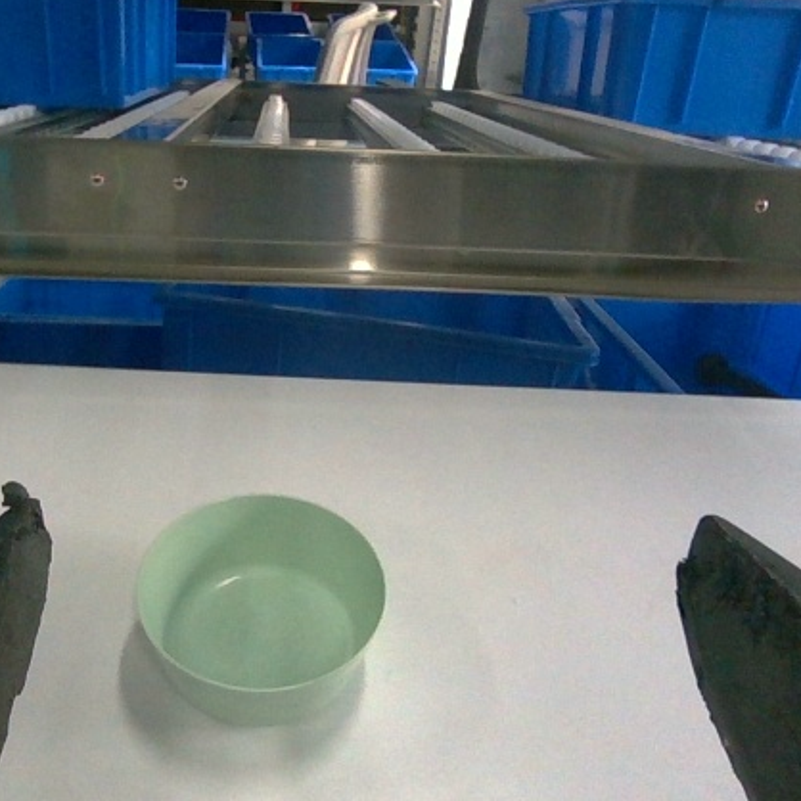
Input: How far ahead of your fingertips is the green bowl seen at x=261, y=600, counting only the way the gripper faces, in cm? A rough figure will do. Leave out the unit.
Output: 21
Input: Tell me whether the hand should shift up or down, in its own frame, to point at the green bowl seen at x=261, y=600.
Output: down
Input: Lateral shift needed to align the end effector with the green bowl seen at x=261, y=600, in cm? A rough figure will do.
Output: left 3
